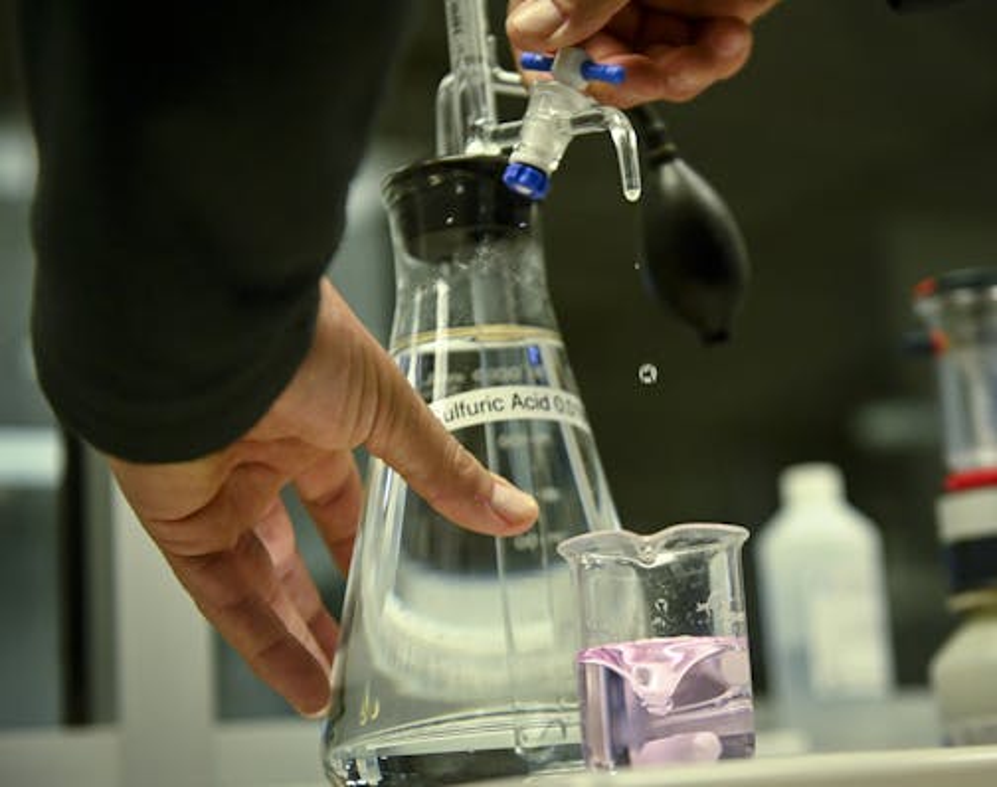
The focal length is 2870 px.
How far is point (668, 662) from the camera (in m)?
0.840
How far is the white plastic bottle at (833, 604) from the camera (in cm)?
149.2
